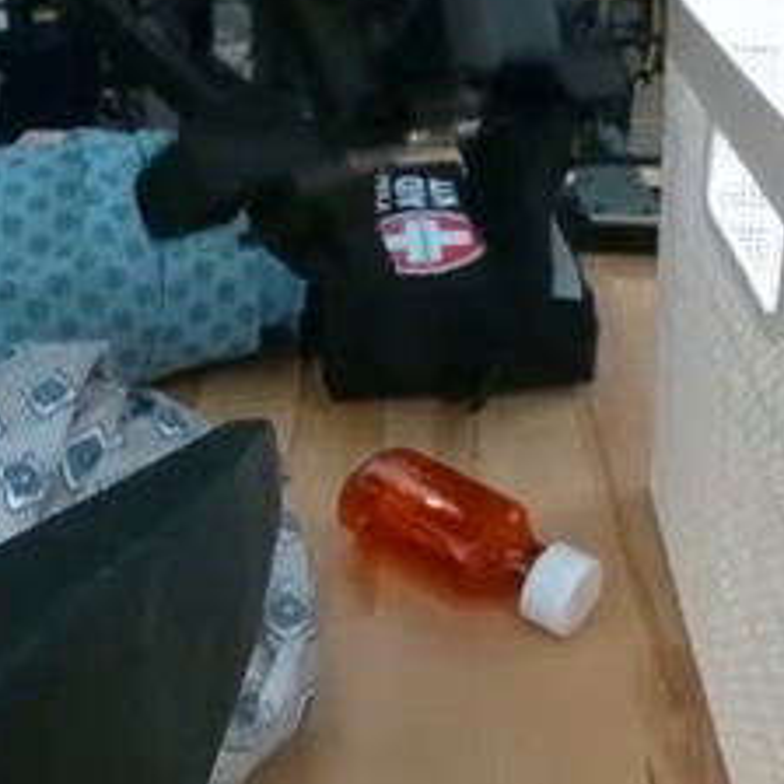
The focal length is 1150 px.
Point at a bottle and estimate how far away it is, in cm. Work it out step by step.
Location: (418, 509)
Edges: (352, 479), (595, 595)
Size in pixels = √((595 - 352)² + (595 - 479)²) = 269 px
Real size ≈ 10.4 cm
Depth = focal length · real size / size in pixels = 1150 · 10.4 / 269 = 44.5 cm
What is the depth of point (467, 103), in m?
0.40
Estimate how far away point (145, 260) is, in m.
0.50
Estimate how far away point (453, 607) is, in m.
0.42
